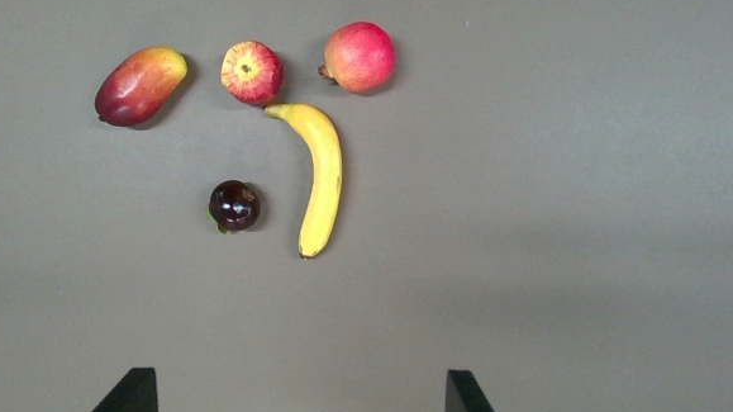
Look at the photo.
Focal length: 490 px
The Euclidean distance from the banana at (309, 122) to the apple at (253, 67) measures 9 cm.
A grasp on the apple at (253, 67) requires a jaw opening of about 7 cm.
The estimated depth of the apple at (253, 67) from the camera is 54 cm.
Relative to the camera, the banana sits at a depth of 57 cm.
